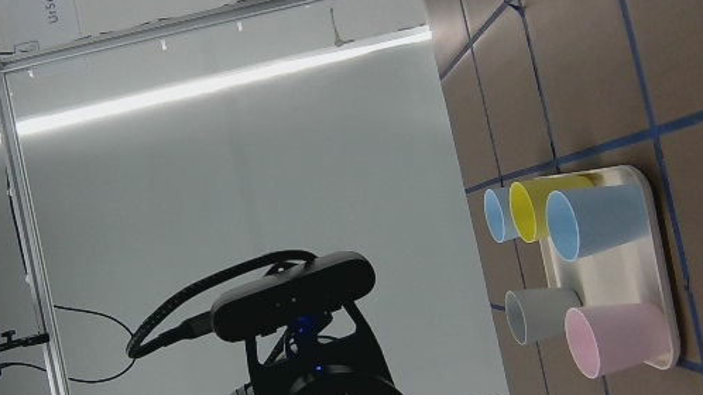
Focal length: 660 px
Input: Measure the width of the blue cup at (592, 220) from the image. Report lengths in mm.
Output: 65
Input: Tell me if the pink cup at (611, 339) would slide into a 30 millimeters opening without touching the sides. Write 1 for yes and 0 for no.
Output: 0
